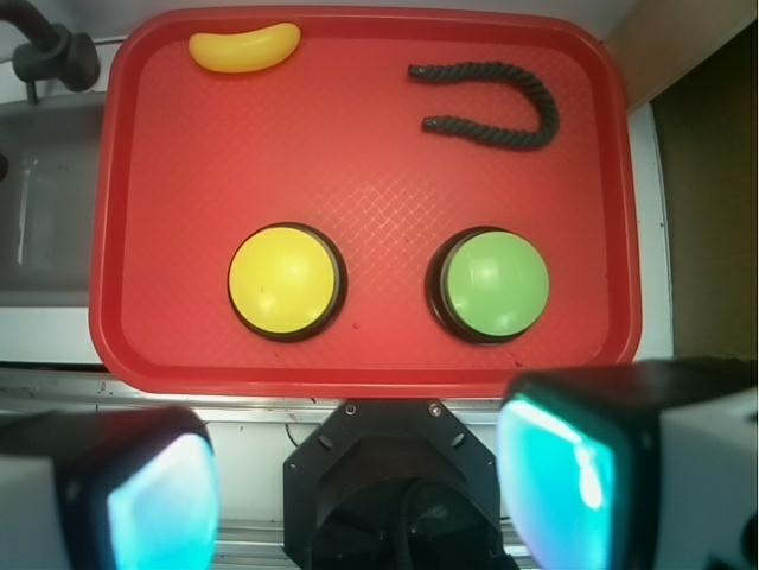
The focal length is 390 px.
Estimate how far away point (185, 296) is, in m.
0.290
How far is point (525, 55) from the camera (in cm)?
31.1
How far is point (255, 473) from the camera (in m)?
0.285
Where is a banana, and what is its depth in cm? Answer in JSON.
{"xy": [246, 49], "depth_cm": 28.9}
